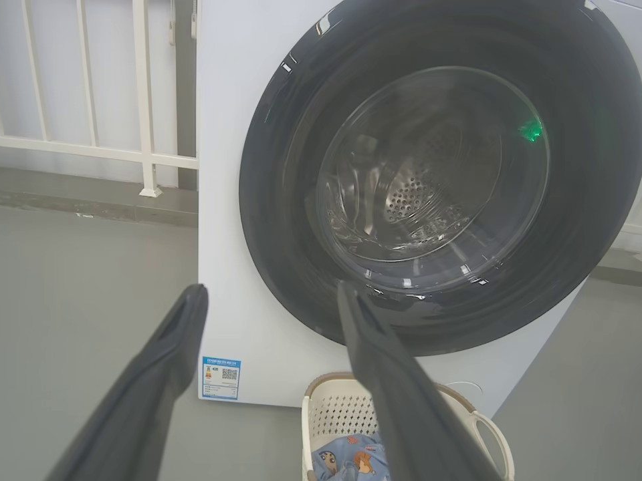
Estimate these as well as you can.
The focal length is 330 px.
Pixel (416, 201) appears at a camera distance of 49 centimetres.
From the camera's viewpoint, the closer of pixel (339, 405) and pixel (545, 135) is pixel (545, 135).
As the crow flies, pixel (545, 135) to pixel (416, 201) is 16 centimetres.
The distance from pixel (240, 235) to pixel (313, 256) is 10 centimetres.
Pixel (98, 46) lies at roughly 91 centimetres from the camera.
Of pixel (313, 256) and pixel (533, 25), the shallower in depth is pixel (533, 25).
